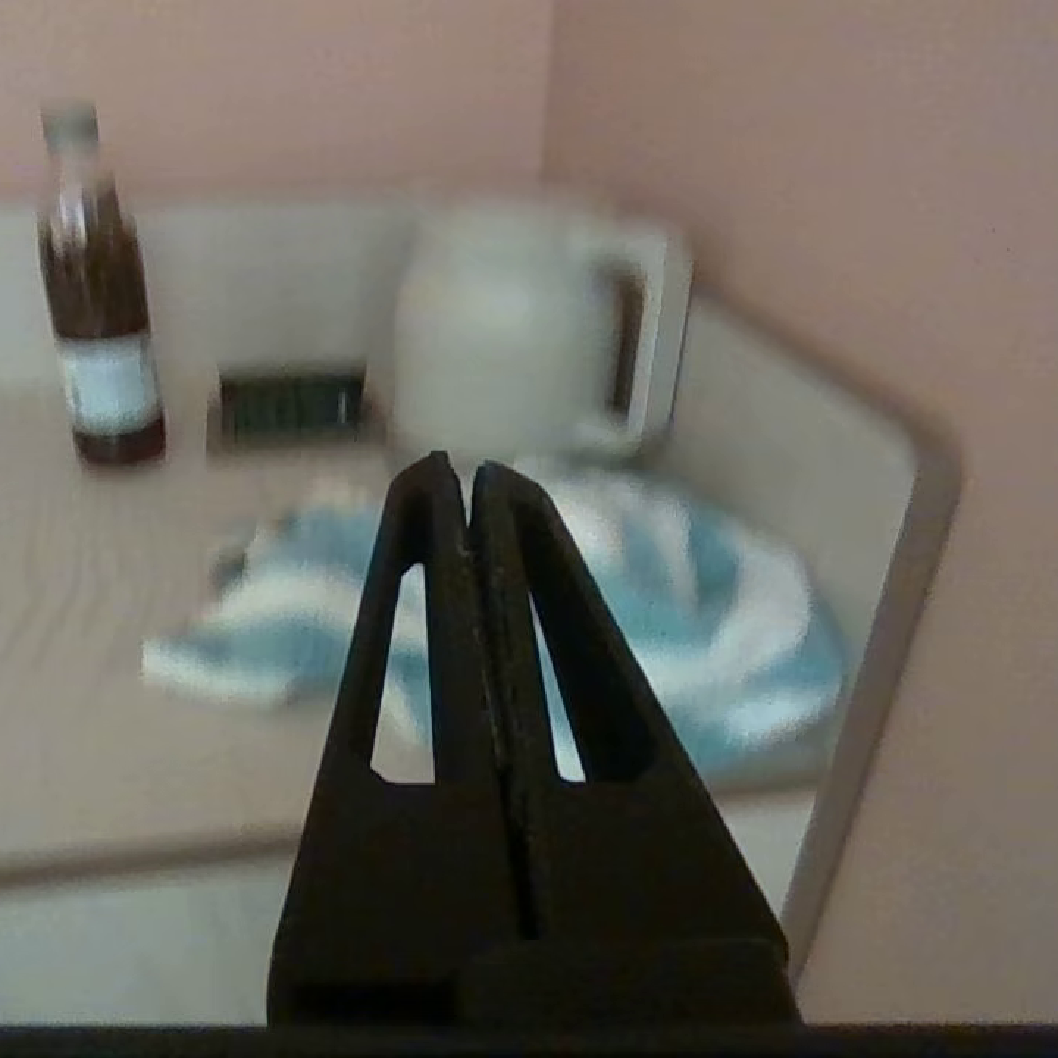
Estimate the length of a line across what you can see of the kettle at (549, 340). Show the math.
Physical span ≈ 17.1 cm
Opposite edges: (395, 322), (678, 356)
Span in the image = √((678 − 395)² + (356 − 322)²) = 285 px
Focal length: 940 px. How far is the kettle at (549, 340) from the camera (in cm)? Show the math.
Distance = focal length × physical span / span in the image = 940 × 17.1 / 285 = 56.4 cm
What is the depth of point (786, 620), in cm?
37.7
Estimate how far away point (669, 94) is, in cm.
55.7
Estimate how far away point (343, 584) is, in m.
0.46
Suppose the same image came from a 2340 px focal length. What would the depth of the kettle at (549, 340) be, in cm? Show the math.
Distance = focal length × physical span / span in the image = 2340 × 17.1 / 285 = 140.4 cm
